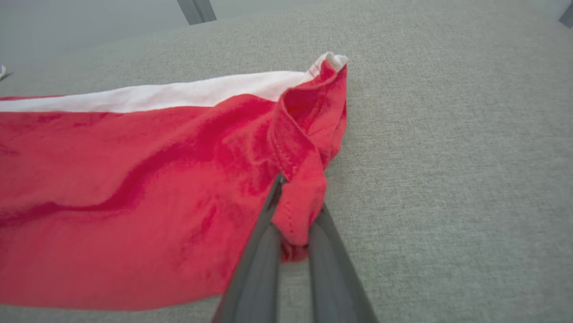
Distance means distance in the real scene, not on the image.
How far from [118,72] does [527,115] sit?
14.47 inches

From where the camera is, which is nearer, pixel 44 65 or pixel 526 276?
pixel 526 276

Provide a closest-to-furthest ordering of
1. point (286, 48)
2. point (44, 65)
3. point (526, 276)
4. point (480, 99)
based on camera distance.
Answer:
point (526, 276) → point (480, 99) → point (286, 48) → point (44, 65)

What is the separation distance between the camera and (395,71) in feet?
0.587

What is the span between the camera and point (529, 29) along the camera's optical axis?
0.200m

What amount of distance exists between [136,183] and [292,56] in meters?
0.165

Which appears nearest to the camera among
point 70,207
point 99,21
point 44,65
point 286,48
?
point 70,207

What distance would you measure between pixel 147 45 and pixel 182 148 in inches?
8.32

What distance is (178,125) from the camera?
0.501ft

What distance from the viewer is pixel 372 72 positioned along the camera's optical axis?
7.12 inches

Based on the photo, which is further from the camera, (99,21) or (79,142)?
(99,21)

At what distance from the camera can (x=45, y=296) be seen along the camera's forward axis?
0.114 m

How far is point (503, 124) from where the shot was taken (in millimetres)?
141

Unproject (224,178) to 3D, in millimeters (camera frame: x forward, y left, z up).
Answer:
(130, 37, -10)

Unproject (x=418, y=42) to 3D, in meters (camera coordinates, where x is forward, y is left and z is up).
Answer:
(0.198, -0.120, 0.108)

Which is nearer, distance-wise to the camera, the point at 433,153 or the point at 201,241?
the point at 201,241

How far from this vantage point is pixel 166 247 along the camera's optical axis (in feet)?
0.375

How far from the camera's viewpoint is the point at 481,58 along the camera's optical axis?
0.587 feet

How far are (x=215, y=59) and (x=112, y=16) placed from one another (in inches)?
22.41

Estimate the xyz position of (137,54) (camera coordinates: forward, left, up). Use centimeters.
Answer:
(25.5, 17.7, 12.6)

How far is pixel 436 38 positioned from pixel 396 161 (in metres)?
0.148

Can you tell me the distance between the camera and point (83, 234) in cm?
12.4

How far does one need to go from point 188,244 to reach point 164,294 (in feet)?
0.089
